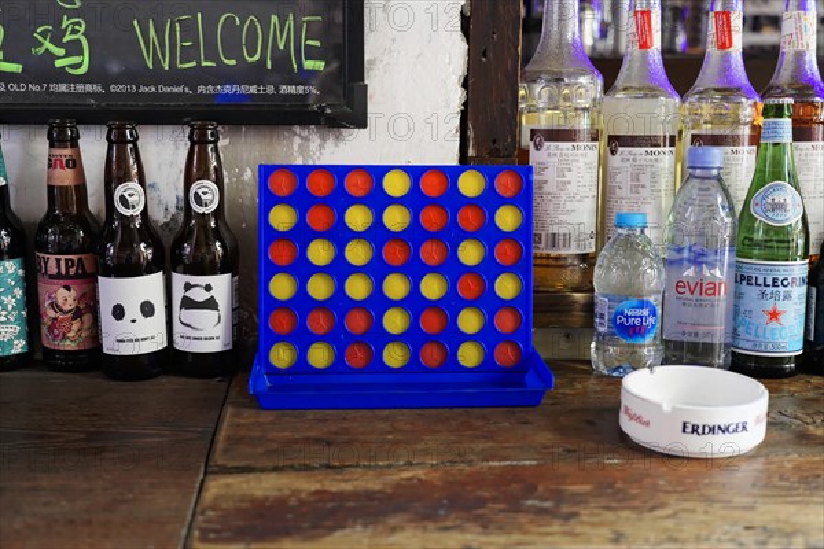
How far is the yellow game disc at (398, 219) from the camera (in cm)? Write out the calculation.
Endpoints: (382, 217), (411, 217)
Real size ≈ 3.6 cm
Size in pixels = 411 - 382 = 29 px
Focal length ≈ 920 px
Depth = focal length * real size / size in pixels = 920 * 3.6 / 29 = 114.2 cm
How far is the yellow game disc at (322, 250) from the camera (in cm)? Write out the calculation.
Endpoints: (306, 252), (335, 252)
Real size ≈ 3.5 cm
Size in pixels = 335 - 306 = 29 px
Depth = focal length * real size / size in pixels = 920 * 3.5 / 29 = 111.0 cm
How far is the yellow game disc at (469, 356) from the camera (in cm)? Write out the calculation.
Endpoints: (470, 341), (470, 368)
Real size ≈ 3.4 cm
Size in pixels = 368 - 341 = 27 px
Depth = focal length * real size / size in pixels = 920 * 3.4 / 27 = 115.9 cm
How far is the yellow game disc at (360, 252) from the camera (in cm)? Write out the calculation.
Endpoints: (345, 252), (372, 252)
Real size ≈ 3.4 cm
Size in pixels = 372 - 345 = 27 px
Depth = focal length * real size / size in pixels = 920 * 3.4 / 27 = 115.9 cm
